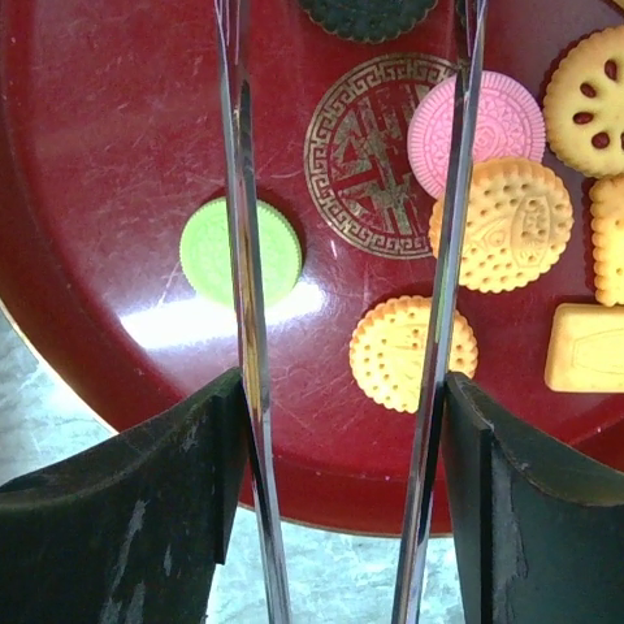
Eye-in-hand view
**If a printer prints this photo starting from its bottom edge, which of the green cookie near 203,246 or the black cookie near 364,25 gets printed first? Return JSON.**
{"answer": "the green cookie"}

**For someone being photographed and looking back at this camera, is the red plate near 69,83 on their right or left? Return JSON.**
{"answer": "right"}

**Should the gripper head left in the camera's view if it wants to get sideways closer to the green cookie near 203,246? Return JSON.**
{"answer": "yes"}

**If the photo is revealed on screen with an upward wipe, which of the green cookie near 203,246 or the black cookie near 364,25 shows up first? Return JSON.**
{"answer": "the green cookie"}

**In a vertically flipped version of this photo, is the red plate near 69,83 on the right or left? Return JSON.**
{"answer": "left"}

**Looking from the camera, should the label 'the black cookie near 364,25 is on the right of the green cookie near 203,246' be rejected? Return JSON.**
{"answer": "no"}

